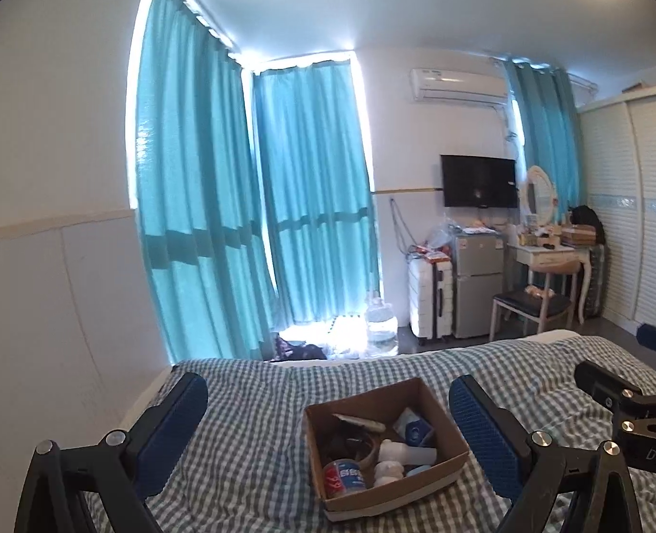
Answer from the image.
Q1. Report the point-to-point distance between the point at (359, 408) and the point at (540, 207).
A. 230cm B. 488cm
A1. A

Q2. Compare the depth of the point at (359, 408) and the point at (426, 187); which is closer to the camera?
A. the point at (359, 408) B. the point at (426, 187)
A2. A

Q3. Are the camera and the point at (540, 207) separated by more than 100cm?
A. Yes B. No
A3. A

